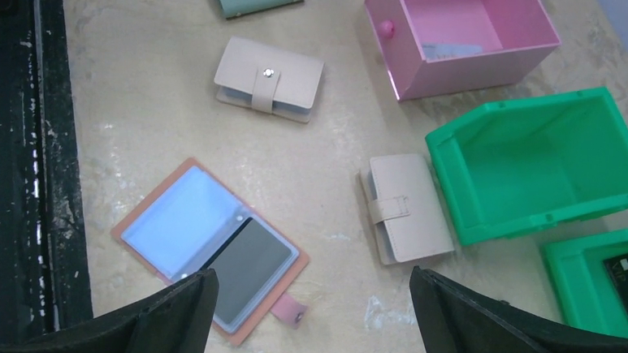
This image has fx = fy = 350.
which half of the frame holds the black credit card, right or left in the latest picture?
right

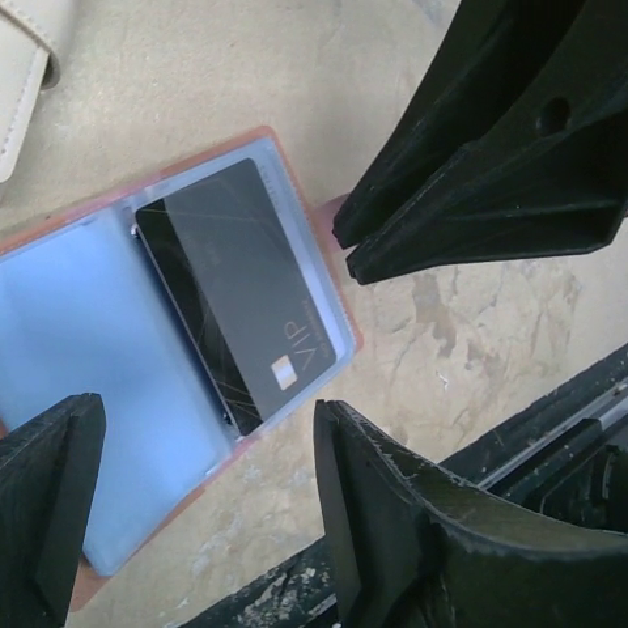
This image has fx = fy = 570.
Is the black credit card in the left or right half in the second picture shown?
left

